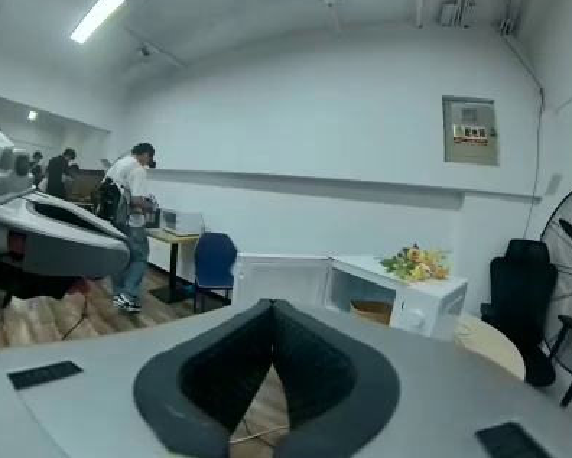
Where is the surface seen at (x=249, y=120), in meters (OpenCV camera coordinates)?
(-0.385, -1.140, 2.097)

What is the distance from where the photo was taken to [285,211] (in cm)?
211.0

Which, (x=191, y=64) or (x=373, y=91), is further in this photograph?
(x=191, y=64)

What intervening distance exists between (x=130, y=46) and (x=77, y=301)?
11.060 feet

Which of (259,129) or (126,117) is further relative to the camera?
(126,117)

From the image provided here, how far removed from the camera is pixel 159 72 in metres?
2.700

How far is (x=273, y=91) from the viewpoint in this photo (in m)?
1.966

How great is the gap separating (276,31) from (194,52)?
4.051 ft

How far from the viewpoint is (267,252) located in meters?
2.205

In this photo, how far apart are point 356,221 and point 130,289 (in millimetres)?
2169

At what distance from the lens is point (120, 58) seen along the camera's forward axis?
2.252 metres

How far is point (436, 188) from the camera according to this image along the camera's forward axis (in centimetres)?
152.8

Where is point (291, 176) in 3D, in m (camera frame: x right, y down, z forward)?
(0.050, -0.480, 1.985)

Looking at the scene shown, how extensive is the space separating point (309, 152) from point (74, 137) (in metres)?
4.120

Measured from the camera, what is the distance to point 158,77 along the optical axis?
2.728m

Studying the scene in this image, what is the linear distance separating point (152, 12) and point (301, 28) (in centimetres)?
178.3

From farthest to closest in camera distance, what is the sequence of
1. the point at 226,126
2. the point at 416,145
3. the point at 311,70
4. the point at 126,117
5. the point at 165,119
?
1. the point at 126,117
2. the point at 165,119
3. the point at 226,126
4. the point at 311,70
5. the point at 416,145

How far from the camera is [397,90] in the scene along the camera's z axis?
1.524 m

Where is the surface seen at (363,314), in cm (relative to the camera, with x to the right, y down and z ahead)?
(28.1, 31.4, 77.3)

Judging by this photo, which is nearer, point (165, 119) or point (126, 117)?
point (165, 119)

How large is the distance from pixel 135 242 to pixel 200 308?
3.187ft

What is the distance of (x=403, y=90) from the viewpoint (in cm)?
150.8

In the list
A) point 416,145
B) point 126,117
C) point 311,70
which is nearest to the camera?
point 416,145
